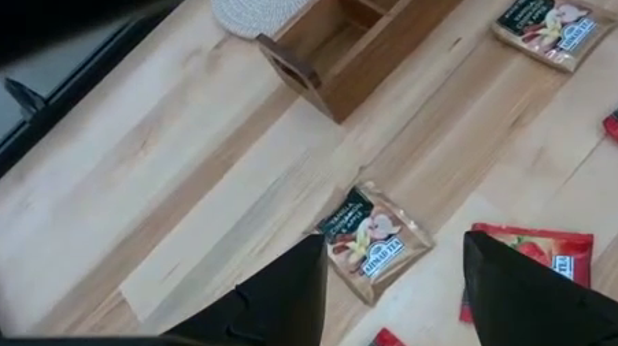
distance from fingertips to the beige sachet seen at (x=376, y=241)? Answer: 208 millimeters.
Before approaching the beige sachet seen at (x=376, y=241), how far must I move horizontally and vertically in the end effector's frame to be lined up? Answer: Right: 2 millimeters, down: 95 millimeters.
